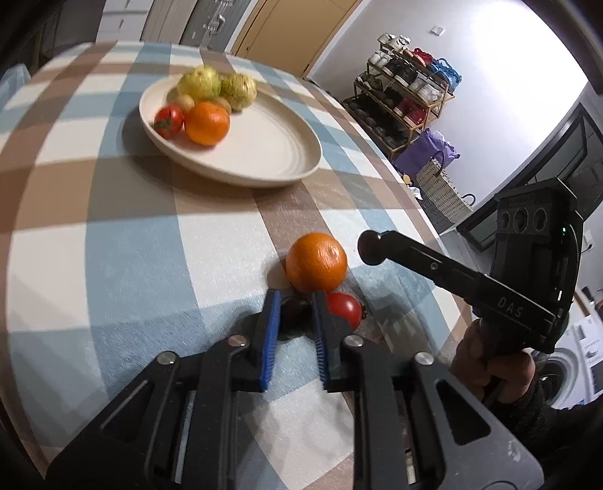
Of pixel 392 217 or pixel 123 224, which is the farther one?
pixel 392 217

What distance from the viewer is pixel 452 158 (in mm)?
1185

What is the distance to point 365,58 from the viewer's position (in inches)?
67.39

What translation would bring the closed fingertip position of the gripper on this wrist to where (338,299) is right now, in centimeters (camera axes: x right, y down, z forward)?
(2.7, 0.4, 0.7)

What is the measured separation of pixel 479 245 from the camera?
6.710 feet

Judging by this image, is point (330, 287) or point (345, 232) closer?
point (330, 287)

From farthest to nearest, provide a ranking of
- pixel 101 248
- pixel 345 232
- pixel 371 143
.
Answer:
pixel 371 143 > pixel 345 232 > pixel 101 248

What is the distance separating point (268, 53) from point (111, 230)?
8.364 ft

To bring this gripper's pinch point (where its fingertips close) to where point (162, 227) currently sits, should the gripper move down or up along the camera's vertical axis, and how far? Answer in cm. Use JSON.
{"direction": "up", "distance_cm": 4.0}

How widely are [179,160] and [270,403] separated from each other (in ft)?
0.549

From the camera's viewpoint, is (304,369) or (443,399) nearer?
(443,399)

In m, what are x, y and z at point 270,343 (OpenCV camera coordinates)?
(-0.010, 0.041, 0.081)

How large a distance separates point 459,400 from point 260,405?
0.330ft

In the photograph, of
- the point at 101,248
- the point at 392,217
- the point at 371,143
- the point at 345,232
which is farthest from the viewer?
the point at 371,143

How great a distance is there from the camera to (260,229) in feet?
0.571

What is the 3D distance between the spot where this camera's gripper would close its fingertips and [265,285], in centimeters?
2.8

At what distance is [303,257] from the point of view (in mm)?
140

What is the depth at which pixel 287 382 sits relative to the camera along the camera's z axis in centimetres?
11.8

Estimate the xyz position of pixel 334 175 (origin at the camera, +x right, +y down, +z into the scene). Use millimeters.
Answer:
(49, -77, 284)

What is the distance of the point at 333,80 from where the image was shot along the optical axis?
206.0cm

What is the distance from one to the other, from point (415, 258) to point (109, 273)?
0.609 ft

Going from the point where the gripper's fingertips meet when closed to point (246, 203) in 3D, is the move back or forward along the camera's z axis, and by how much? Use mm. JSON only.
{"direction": "forward", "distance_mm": 51}

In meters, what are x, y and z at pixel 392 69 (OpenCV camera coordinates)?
(0.696, -1.194, 1.232)

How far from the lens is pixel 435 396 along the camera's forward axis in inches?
1.81

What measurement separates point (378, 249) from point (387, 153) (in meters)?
1.632

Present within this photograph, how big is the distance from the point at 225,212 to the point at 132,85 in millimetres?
231

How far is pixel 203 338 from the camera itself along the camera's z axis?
0.361 ft
